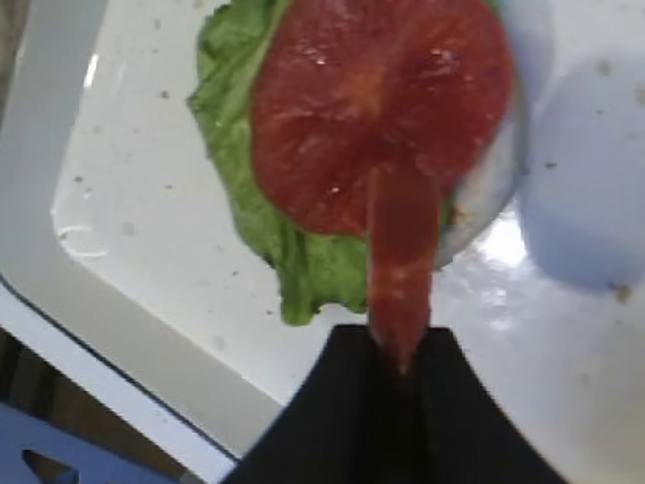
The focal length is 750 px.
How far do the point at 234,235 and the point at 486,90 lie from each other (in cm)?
11.2

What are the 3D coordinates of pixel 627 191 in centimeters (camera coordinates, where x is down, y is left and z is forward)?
(-1.4, -8.3, 20.0)

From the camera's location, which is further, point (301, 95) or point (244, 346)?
point (244, 346)

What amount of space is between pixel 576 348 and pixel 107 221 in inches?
6.94

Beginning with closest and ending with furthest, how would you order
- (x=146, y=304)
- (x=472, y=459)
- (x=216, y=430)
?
(x=472, y=459)
(x=216, y=430)
(x=146, y=304)

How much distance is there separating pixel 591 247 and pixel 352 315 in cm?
8.1

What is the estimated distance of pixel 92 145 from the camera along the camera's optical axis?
29.1 cm

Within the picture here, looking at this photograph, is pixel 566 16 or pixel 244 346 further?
pixel 244 346

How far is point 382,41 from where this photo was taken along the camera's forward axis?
18.9cm

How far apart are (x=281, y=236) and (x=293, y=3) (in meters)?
0.070

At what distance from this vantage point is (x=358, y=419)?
0.297 ft

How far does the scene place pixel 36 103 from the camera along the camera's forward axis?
0.913 ft

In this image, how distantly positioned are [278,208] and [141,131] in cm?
8.6

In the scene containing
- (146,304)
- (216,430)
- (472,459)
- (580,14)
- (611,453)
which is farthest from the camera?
(146,304)

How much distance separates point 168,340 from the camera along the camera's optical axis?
0.285 meters

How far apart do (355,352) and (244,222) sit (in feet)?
0.469

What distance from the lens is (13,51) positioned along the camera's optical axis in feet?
0.885

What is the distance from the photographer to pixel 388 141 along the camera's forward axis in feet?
0.661

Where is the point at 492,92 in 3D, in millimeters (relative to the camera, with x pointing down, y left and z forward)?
(-38, -44, 190)

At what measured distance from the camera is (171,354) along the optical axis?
0.920ft

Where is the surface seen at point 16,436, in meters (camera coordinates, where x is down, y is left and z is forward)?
(0.108, 0.171, 0.461)

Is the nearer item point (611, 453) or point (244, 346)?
point (611, 453)

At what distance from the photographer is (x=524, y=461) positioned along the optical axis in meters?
0.081
